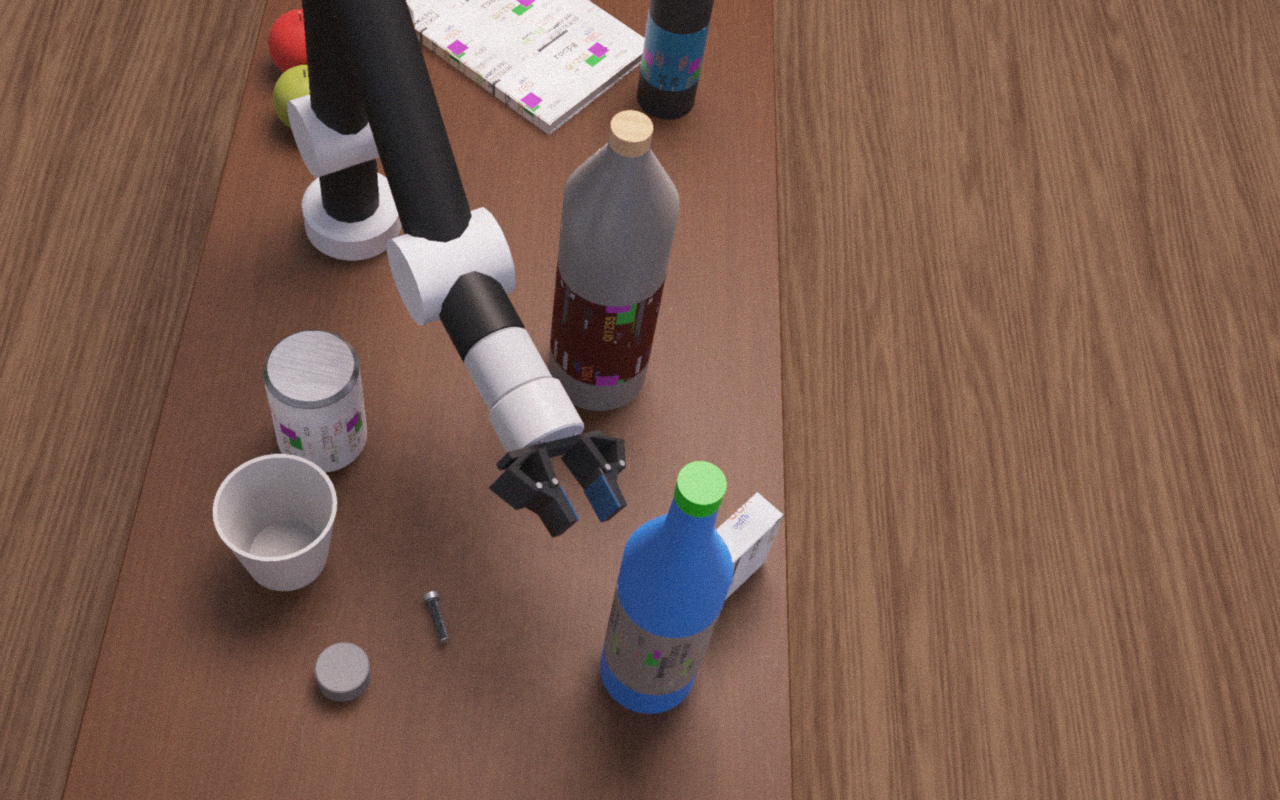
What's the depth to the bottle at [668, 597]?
about 3.0 feet
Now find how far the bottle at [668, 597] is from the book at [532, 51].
about 2.4 feet
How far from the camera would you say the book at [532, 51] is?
about 4.7 feet
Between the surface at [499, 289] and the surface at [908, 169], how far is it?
about 5.6 feet
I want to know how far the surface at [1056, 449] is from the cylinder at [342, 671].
about 5.0 feet
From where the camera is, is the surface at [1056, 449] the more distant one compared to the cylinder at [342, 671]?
yes
